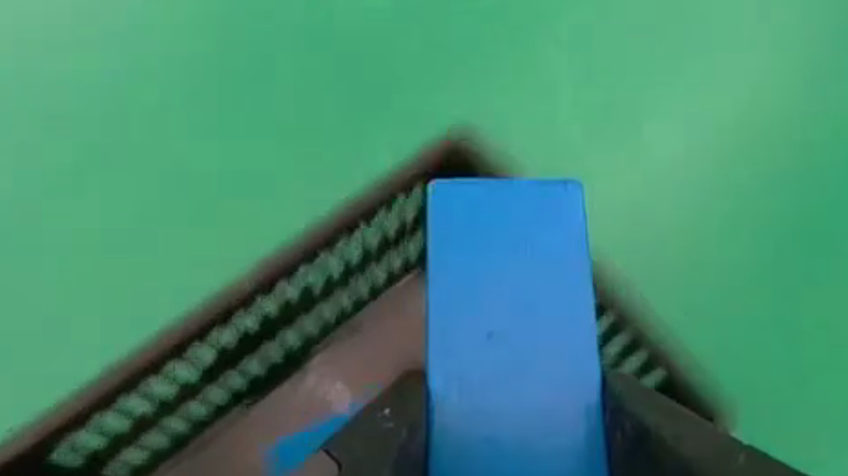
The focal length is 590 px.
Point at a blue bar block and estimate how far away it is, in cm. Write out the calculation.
Pixel: (517, 464)
Opposite edges: (427, 349), (597, 349)
Size in the image = 597 - 427 = 170 px
Real size: about 3.0 cm
Distance from the camera = focal length * real size / size in the image = 590 * 3.0 / 170 = 10.4 cm
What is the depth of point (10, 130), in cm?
21.1
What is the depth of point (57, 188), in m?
0.208
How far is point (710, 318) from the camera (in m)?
0.233
